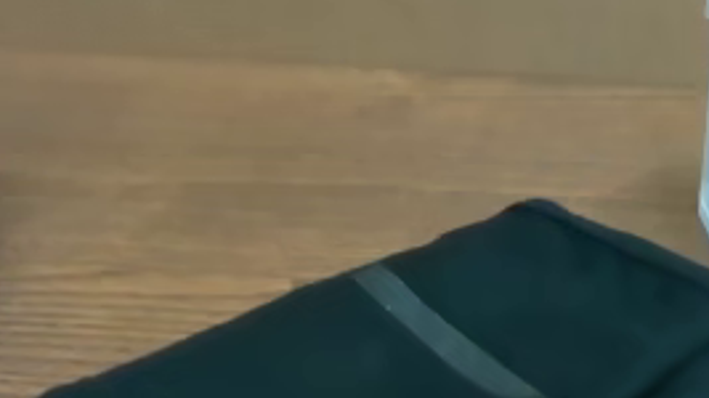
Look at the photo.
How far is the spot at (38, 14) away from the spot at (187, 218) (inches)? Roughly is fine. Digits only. 11
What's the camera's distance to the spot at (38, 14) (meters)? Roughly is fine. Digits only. 0.65
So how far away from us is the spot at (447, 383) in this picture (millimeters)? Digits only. 288
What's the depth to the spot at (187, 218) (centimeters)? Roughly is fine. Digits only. 46
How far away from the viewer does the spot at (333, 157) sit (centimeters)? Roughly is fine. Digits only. 51
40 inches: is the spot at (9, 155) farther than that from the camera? Nope.
